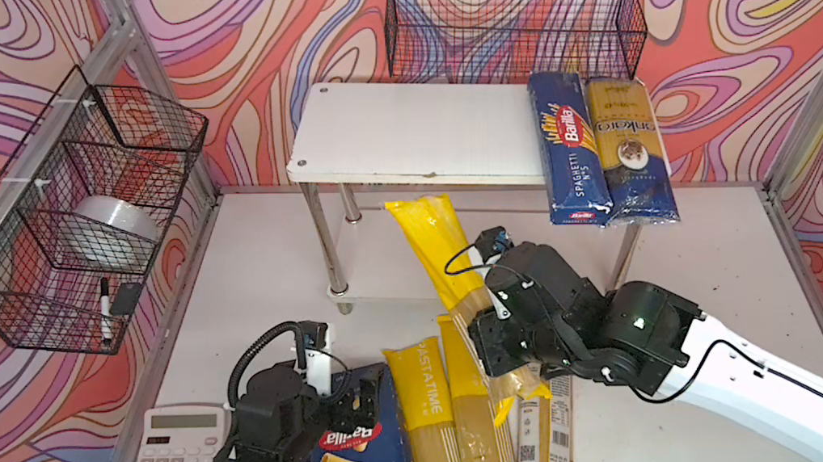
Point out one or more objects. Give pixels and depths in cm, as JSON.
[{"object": "blue clear spaghetti bag", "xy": [643, 191], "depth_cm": 70.7}, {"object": "blue Barilla spaghetti box", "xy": [578, 195], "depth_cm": 68.9}]
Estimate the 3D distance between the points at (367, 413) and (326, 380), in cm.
7.1
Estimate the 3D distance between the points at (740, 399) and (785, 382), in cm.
4.1
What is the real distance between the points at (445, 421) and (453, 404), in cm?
3.0
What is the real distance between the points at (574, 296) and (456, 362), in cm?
48.5
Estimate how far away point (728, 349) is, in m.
0.443
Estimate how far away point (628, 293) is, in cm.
51.5
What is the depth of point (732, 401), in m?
0.459
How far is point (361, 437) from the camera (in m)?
0.828
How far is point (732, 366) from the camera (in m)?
0.455
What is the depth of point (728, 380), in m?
0.450
